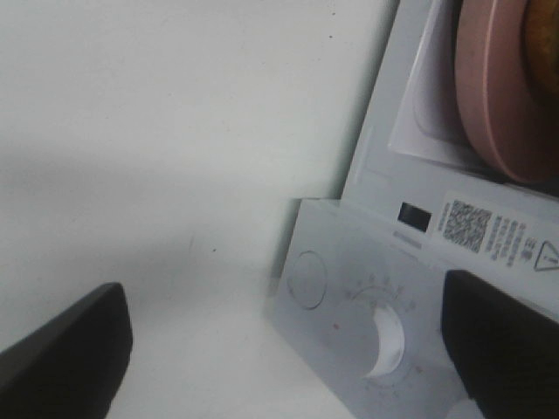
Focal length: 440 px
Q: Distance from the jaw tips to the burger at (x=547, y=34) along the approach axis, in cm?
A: 19.3 centimetres.
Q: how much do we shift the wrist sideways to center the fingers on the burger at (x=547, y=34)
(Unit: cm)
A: Right by 17.4 centimetres.
